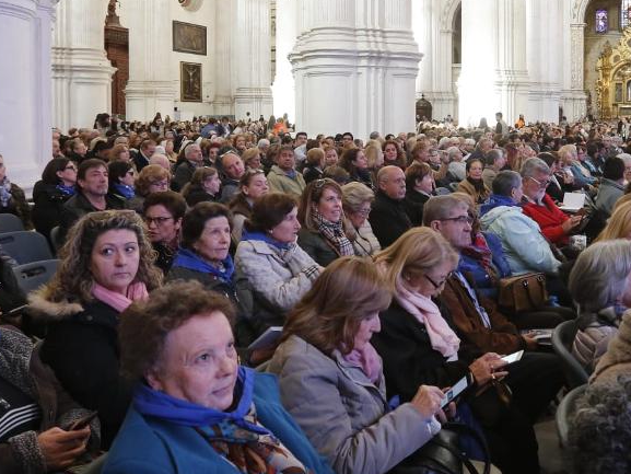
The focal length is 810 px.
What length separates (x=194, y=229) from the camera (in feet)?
13.4

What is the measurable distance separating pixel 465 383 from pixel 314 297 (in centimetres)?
64

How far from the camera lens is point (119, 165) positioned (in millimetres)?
7207

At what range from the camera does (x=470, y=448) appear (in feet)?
10.2

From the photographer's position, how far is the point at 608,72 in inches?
1588

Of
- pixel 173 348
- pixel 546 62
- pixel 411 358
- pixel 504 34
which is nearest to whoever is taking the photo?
pixel 173 348

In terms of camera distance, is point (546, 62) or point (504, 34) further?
point (546, 62)

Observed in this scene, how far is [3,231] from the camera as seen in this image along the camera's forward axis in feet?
19.7

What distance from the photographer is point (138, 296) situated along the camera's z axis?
3.13 m

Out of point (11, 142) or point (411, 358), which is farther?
point (11, 142)

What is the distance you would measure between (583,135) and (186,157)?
11.7 m

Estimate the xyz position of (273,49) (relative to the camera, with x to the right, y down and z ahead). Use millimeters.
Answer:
(-1996, -9225, 39598)

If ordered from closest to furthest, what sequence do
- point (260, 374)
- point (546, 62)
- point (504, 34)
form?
point (260, 374), point (504, 34), point (546, 62)

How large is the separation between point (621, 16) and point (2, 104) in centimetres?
3919

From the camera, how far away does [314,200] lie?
16.7ft

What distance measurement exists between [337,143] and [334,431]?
9288 mm

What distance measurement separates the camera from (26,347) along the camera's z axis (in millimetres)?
2842

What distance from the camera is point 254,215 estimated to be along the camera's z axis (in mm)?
4374

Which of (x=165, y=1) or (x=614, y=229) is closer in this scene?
(x=614, y=229)

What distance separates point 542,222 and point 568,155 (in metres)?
4.07

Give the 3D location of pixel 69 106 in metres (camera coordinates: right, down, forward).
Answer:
(-4.67, -2.52, 15.92)

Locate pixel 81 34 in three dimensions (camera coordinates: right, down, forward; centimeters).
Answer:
(-452, -396, 1607)

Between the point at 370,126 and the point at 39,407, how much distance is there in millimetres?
11503
